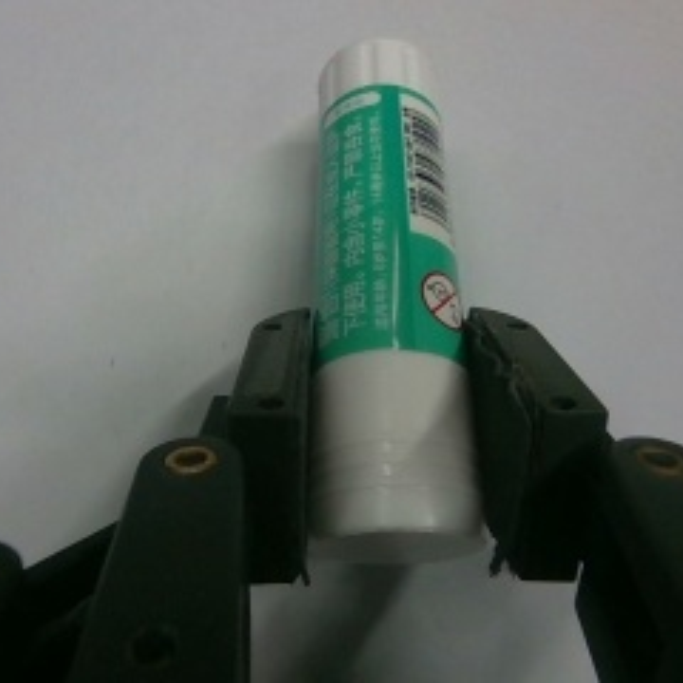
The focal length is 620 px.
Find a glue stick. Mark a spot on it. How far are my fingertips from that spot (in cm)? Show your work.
Where the fingertips would meet: at (382, 383), depth ≈ 11.4 cm
Glue stick: at (394, 499), depth ≈ 7.1 cm
Ahead = object depth - fingertip depth = 7.1 - 11.4 = -4.3 cm
Right of the fingertips ≈ -0.2 cm
Down from the fingertips ≈ 1.1 cm
Total distance = sqrt(ahead^2 + right^2 + down^2) = sqrt((-4.3)^2 + (-0.2)^2 + 1.1^2) = 4.4 cm
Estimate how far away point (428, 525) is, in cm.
7.1
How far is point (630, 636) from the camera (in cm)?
6.2
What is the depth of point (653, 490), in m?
0.063
